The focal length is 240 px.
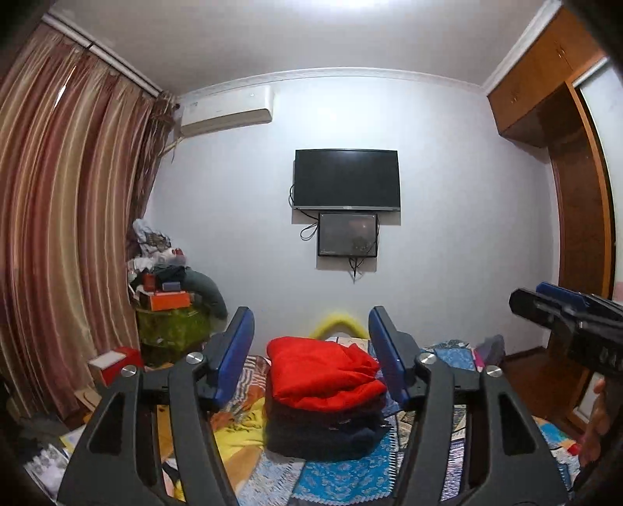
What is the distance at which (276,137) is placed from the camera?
5.371ft

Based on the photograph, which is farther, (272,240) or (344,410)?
(272,240)

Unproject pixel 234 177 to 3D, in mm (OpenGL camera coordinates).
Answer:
(-581, 562, -1684)

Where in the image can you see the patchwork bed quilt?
(343, 475)

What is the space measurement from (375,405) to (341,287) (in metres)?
1.179

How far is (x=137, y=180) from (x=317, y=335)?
6.048 ft

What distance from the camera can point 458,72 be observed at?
50.99 inches

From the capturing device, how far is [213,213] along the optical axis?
170.6cm

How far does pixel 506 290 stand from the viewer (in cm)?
144.2

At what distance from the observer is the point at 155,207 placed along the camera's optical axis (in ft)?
5.816

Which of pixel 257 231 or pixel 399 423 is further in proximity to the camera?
pixel 257 231

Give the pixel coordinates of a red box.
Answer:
(113,360)

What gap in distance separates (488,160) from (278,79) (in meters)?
1.833

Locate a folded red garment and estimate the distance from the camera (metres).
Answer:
(323, 370), 0.467 metres

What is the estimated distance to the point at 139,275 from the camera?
4.463 ft

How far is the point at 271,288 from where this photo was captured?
1666 millimetres

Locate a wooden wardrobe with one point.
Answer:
(576, 218)

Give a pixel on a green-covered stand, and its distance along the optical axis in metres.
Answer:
[168,315], 1.271 metres

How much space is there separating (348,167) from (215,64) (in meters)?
1.361

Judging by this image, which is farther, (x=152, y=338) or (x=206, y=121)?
(x=206, y=121)

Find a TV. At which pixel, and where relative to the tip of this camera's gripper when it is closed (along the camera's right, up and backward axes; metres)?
[347,179], offset (0.235, 0.509, -1.386)

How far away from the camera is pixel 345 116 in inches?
61.74

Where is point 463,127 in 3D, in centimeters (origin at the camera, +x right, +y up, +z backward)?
(123.3, 100.9, -145.4)
